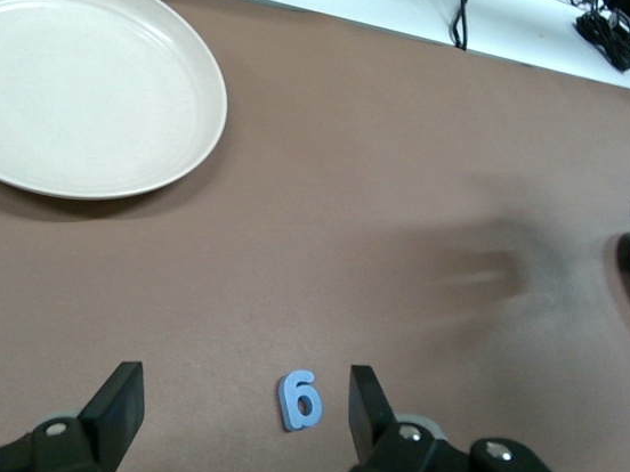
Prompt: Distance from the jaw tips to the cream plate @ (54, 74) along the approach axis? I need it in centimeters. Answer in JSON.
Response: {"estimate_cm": 15.0}

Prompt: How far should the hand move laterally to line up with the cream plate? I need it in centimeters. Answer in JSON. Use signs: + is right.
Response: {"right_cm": -14.0}

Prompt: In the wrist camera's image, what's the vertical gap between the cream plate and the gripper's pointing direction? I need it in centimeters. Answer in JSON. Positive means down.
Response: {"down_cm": -15.4}

